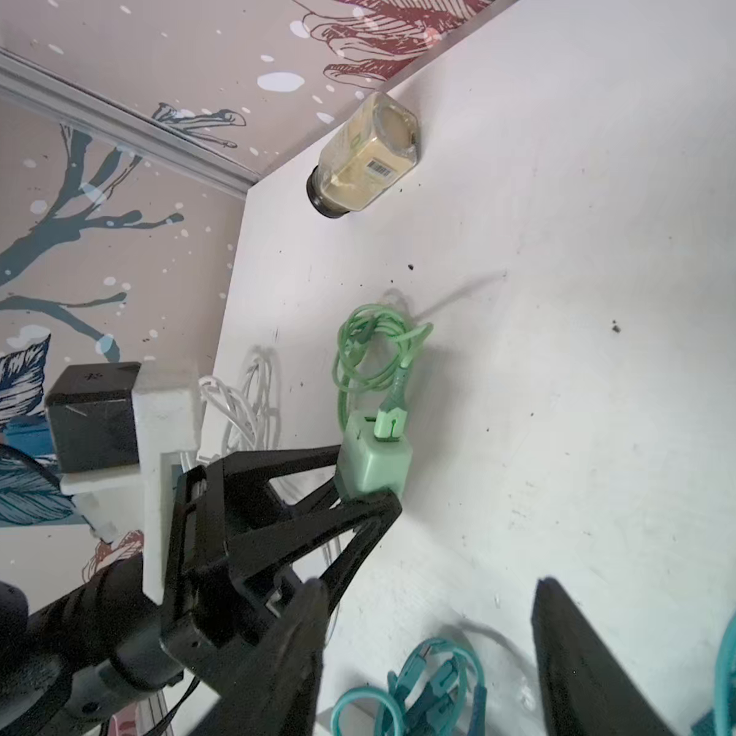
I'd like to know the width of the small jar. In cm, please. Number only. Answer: 5.6
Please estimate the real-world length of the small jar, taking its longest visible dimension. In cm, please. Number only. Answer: 10.9
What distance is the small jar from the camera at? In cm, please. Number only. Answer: 29.7
